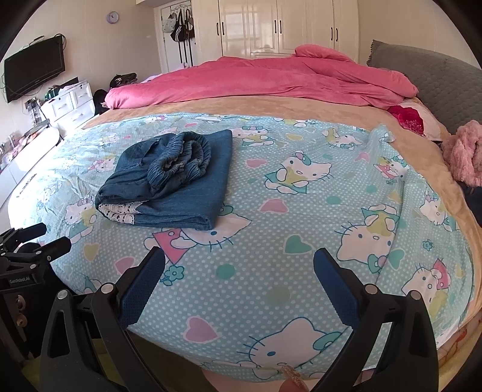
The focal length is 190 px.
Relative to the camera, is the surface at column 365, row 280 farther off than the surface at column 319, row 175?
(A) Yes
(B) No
B
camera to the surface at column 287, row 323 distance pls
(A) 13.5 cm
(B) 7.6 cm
A
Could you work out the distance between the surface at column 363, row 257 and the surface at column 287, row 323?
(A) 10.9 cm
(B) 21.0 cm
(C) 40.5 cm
A
